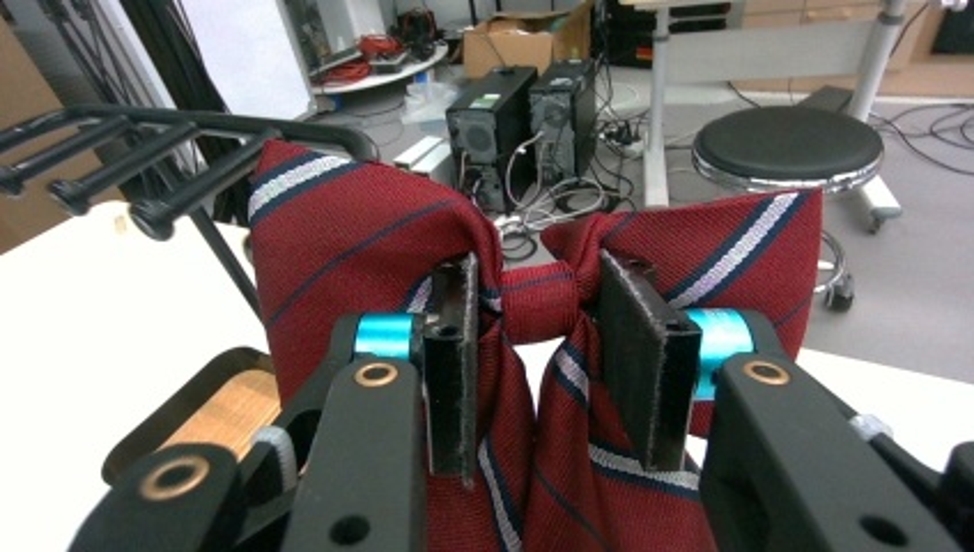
Q: If this photo were flipped top-to-bottom, would the knot be to the left or right of the dark red necktie?
A: Right
Q: If someone behind the camera can't find the dark red necktie, should I say check to the right or left of the knot?
A: Left
